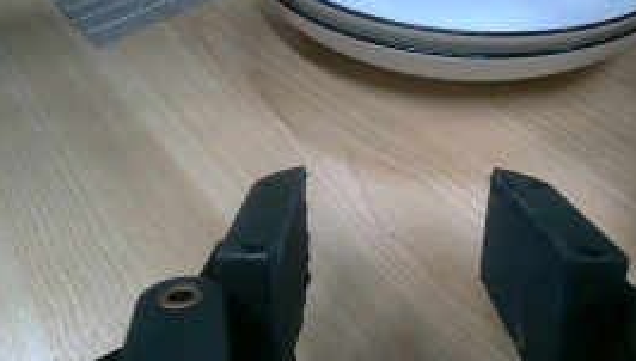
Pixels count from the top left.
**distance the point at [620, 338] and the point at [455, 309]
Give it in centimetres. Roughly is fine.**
7 centimetres

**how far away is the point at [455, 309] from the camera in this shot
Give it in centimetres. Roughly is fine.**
14 centimetres

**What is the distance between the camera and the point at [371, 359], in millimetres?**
130 millimetres

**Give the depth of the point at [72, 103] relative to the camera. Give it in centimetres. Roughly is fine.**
20 centimetres

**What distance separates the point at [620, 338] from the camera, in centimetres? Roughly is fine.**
7 centimetres

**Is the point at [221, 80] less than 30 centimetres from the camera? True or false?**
True

